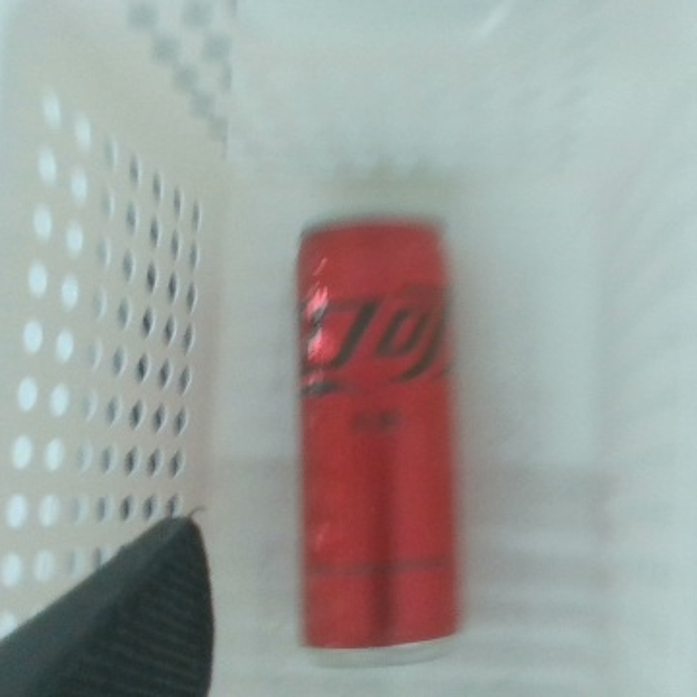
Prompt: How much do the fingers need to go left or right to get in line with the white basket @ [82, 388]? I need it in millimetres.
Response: left: 102

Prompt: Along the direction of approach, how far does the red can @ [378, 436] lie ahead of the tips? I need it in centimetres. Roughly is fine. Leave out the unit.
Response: 14

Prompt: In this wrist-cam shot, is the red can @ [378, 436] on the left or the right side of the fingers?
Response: left

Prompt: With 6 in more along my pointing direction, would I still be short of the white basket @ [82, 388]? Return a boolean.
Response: False

